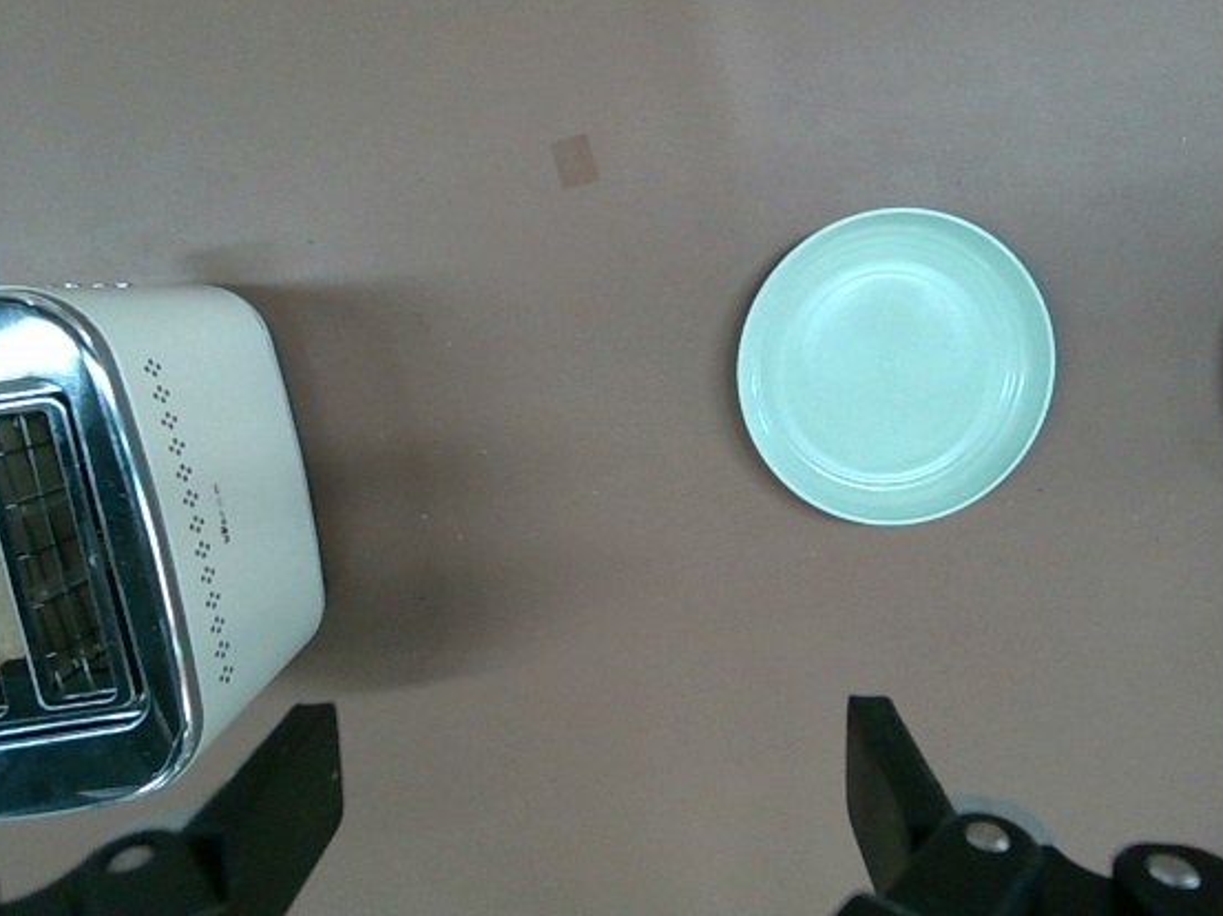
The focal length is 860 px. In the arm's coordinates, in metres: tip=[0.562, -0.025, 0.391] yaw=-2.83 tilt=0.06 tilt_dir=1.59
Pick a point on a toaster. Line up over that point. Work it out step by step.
Toaster: at (206, 496)
Going straight down, the gripper lands at: (648, 398)
Gap right in the picture: about -0.222 m
Gap up in the picture: about -0.026 m
Picture right, in the arm's axes = (cos(yaw), sin(yaw)) = (cos(-2.83), sin(-2.83)) = (-0.952, -0.307)
Picture up, in the arm's axes = (-sin(yaw), cos(yaw)) = (0.307, -0.952)
Move = gap right * picture right + gap up * picture up = -0.222 * (-0.952, -0.307) + (-0.026) * (0.307, -0.952) = (0.203, 0.093) m
New position = tip + move = (0.562, -0.025) + (0.203, 0.093) = (0.765, 0.068) m
Length of the move = sqrt(0.203^2 + 0.093^2) = 0.223 m
Lined up before the move (within 0.02 m)? 0.223 >= 0.02, so no
